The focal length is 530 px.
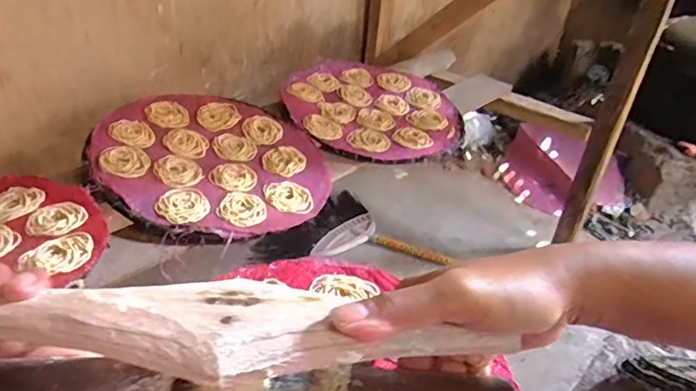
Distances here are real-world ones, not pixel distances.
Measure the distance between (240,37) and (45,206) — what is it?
0.652m

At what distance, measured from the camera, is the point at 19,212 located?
608mm

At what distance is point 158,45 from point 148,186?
0.422 meters

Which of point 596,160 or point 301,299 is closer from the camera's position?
point 301,299

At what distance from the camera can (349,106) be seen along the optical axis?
3.348 ft

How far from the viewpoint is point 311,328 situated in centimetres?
24.7

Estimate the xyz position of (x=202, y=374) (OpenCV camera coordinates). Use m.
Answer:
(-0.065, 0.079, 0.227)

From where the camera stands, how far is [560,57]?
1881 mm

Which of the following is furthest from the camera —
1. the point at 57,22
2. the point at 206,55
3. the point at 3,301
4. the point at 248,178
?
the point at 206,55

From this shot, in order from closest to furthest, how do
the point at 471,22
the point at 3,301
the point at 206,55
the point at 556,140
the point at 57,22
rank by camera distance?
the point at 3,301 < the point at 57,22 < the point at 206,55 < the point at 556,140 < the point at 471,22

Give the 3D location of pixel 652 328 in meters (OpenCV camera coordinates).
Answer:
(0.162, 0.071, 0.290)

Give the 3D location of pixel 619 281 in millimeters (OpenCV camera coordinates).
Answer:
(137, 44, 275)

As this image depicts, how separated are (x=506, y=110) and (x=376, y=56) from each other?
0.383 metres

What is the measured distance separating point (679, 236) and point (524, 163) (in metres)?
0.437

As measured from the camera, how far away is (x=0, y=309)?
9.20 inches

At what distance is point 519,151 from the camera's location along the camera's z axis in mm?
1619

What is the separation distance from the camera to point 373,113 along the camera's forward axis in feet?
3.367

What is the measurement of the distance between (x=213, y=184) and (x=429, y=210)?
0.797 m

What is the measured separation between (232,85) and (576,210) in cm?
80.5

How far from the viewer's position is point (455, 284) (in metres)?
0.252

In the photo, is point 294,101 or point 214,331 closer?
point 214,331

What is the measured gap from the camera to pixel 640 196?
1.446m

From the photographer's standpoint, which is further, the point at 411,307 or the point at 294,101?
the point at 294,101
